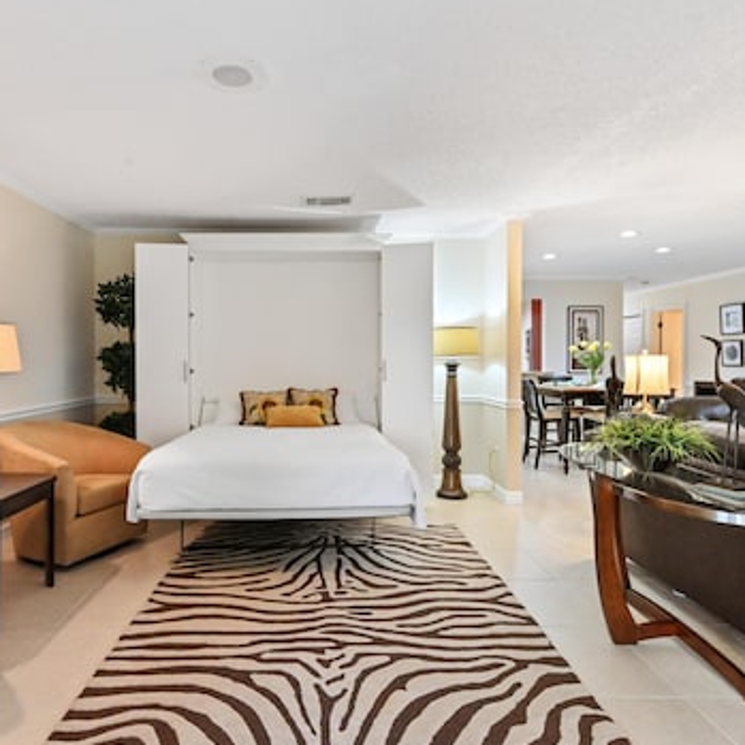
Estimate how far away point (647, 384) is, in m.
3.285
